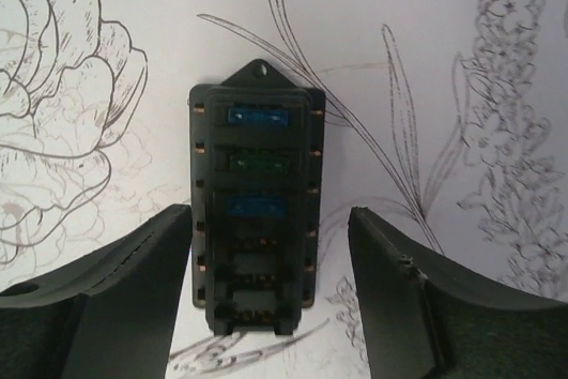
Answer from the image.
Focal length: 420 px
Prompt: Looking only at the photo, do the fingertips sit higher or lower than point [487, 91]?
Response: lower

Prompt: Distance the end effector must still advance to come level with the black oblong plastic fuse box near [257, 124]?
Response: around 2.3 cm

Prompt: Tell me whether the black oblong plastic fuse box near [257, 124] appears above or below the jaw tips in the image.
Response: above

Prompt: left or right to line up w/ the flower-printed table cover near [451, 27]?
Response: right

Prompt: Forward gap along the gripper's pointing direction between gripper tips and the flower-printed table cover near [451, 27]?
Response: around 6.6 cm

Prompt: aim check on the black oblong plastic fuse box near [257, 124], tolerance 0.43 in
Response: no

